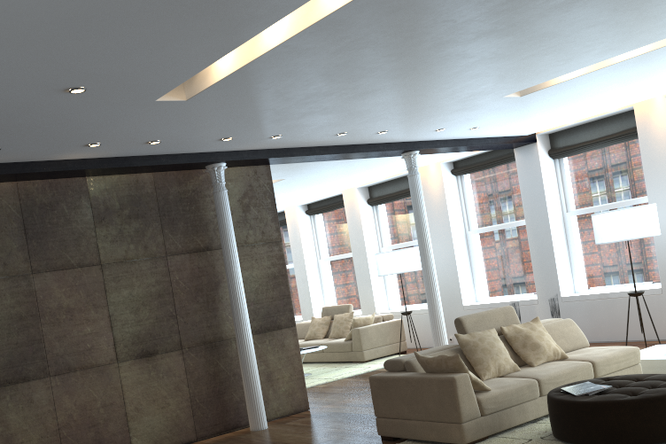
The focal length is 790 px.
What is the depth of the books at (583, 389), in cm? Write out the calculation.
Endpoints: (562, 390), (612, 386)
Physical size ≈ 37.9 cm
Size in pixels = √((612 − 562)² + (390 − 386)²) = 50 px
Depth = focal length × physical size ÷ size in pixels = 790 × 37.9 ÷ 50 = 598.8 cm
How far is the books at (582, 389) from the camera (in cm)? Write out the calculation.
Endpoints: (561, 390), (610, 385)
Physical size ≈ 36.8 cm
Size in pixels = √((610 − 561)² + (390 − 385)²) = 49 px
Depth = focal length × physical size ÷ size in pixels = 790 × 36.8 ÷ 49 = 593.3 cm
